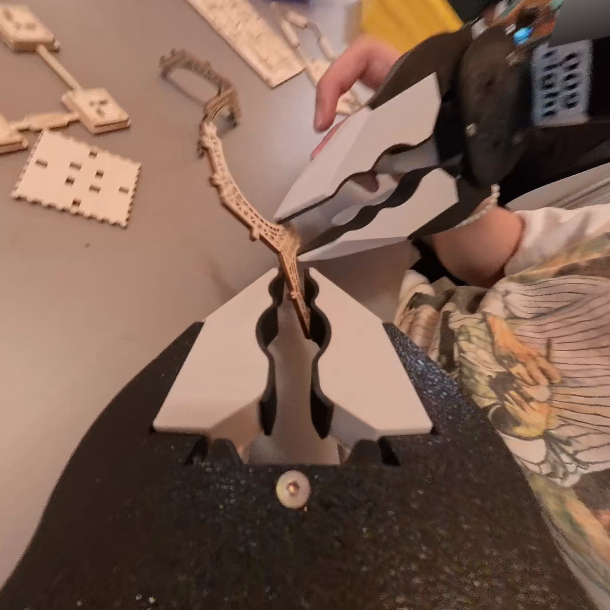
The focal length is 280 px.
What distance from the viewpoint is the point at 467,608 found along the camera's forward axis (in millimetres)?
40

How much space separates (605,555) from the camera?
6.00 inches

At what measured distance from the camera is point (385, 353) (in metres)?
0.09

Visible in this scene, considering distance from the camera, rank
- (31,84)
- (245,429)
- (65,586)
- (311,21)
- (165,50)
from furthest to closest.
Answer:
(311,21) > (165,50) > (31,84) > (245,429) > (65,586)

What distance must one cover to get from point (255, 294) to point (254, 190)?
0.14 m

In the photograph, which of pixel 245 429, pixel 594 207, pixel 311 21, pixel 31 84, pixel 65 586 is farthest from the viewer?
pixel 311 21

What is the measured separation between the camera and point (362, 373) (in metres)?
0.08

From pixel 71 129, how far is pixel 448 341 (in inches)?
12.05

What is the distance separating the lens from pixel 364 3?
0.57 m

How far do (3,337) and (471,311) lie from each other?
0.37m

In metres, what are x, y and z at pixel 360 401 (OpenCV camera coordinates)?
(0.014, 0.025, 0.071)

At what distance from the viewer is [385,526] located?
4.7cm

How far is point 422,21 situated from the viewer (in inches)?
21.04

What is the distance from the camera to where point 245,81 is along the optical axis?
26.4 centimetres

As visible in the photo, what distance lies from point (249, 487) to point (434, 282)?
487 mm

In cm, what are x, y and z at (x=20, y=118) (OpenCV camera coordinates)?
(-15.1, -9.8, 14.0)

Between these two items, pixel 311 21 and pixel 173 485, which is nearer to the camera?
pixel 173 485

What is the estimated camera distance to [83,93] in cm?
15.8

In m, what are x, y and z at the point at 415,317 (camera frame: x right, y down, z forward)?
(0.124, 0.015, 0.315)

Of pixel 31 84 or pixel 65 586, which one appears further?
pixel 31 84

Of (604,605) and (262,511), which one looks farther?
(604,605)

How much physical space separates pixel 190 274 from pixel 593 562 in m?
0.27

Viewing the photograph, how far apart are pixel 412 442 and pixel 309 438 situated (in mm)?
120
